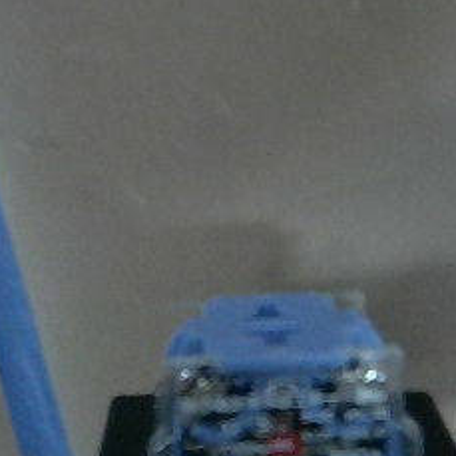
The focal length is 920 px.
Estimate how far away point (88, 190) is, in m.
0.176
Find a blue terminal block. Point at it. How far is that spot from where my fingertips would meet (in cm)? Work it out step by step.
Where the fingertips would meet: pixel (279, 441), depth ~ 16.0 cm
Blue terminal block: pixel (279, 421), depth ~ 13.6 cm
Forward = object depth - fingertip depth = 13.6 - 16.0 = -2.4 cm
Right of the fingertips ~ -0.2 cm
Down from the fingertips ~ -1.2 cm
Straight-line distance = sqrt(forward**2 + right**2 + down**2) = sqrt((-2.4)**2 + (-0.2)**2 + (-1.2)**2) = 2.7 cm
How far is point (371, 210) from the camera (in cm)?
18.0
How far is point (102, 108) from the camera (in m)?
0.174
